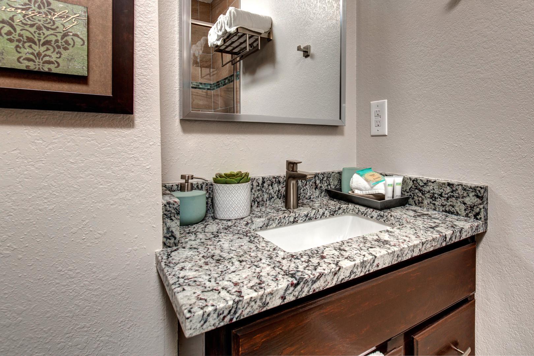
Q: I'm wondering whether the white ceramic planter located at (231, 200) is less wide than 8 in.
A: Yep.
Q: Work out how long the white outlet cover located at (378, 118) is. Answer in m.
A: 0.131
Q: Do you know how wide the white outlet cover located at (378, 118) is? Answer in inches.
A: 2.4
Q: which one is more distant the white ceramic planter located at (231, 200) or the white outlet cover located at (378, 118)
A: white outlet cover
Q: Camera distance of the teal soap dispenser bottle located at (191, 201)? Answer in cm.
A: 87.4
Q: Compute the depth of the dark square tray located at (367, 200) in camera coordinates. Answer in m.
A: 1.060
